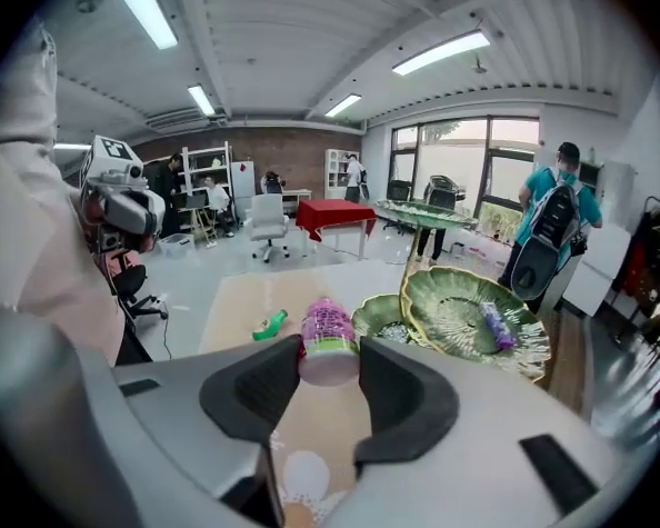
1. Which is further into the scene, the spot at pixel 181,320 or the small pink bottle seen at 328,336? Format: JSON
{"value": "spot at pixel 181,320"}
